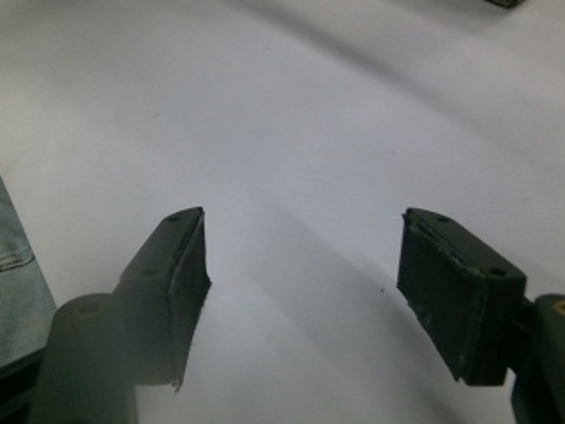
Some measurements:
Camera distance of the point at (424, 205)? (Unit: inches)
5.5 inches, roughly.
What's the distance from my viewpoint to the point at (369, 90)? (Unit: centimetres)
I'd estimate 16.9 centimetres.
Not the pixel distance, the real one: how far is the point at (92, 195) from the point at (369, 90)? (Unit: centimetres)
Around 13.2 centimetres.
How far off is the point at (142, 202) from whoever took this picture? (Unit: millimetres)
163 millimetres from the camera.
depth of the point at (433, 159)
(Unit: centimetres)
That's 14.8 centimetres.
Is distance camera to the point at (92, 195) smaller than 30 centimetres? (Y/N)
Y.
